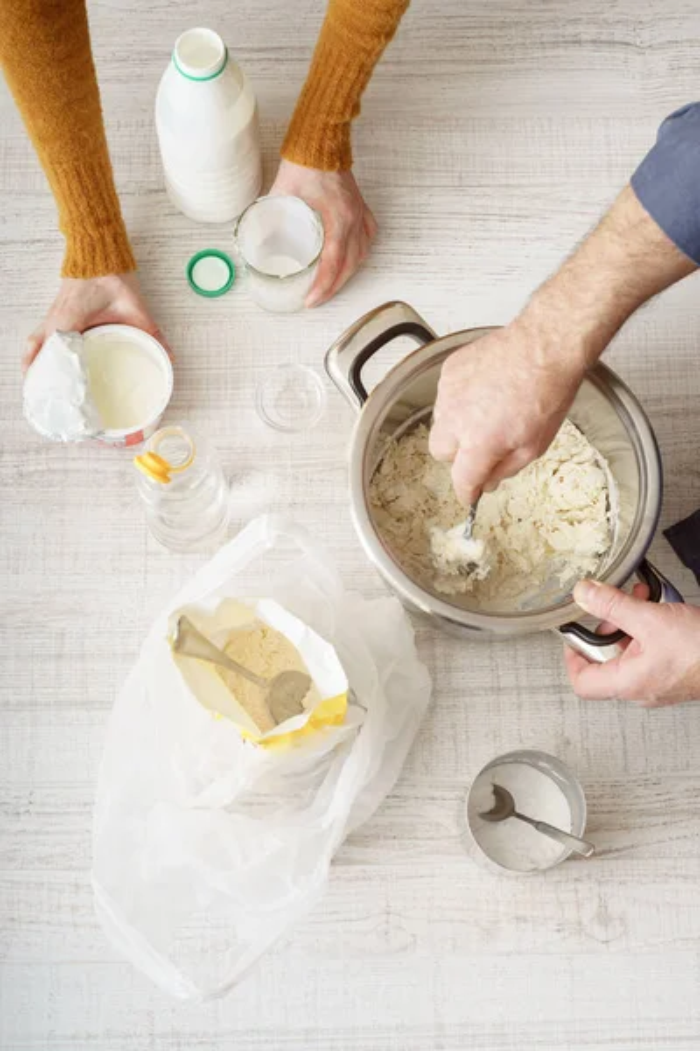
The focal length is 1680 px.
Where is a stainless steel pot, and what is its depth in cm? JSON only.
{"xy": [417, 402], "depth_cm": 130.8}
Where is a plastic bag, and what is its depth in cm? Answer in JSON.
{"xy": [233, 794], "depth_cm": 125.3}
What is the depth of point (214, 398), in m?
1.410
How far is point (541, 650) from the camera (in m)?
1.368
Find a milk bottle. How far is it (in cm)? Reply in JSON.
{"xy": [209, 130], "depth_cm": 133.2}
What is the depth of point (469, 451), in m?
1.178
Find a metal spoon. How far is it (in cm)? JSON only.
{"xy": [273, 687], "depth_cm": 125.0}
